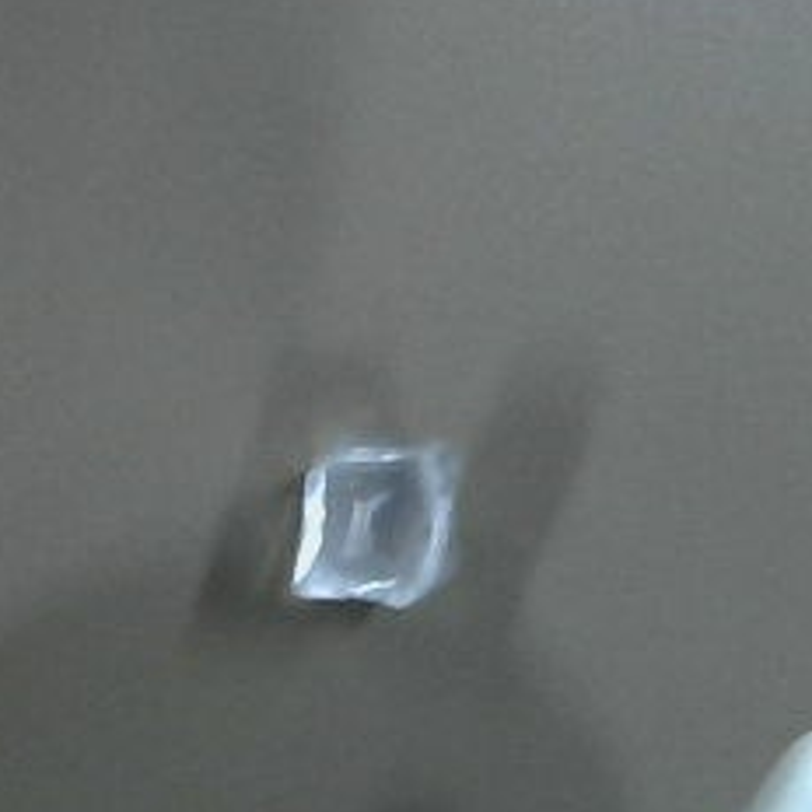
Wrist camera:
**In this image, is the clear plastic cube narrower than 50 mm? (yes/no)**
Yes

